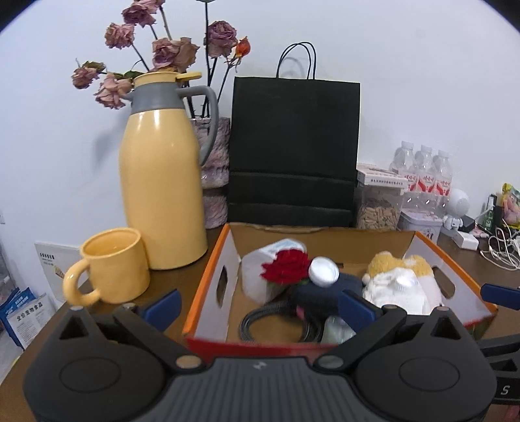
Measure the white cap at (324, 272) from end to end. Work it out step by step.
Real size ≈ 3.2 cm
Edge pixels: (309, 265), (338, 279)
Apparent size = √((338 - 309)² + (279 - 265)²) = 32 px
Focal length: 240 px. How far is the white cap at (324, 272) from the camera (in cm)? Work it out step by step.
Depth = focal length · real size / apparent size = 240 · 3.2 / 32 = 24.0 cm
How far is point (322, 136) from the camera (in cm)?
42.9
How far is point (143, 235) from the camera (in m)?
0.34
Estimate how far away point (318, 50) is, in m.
0.44
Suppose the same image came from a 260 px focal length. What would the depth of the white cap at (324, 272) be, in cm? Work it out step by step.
Depth = focal length · real size / apparent size = 260 · 3.2 / 32 = 26.0 cm
